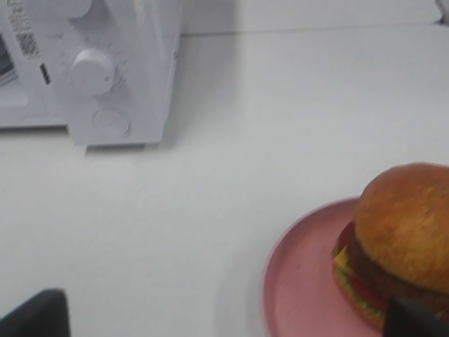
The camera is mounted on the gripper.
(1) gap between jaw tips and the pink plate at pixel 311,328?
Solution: 26 centimetres
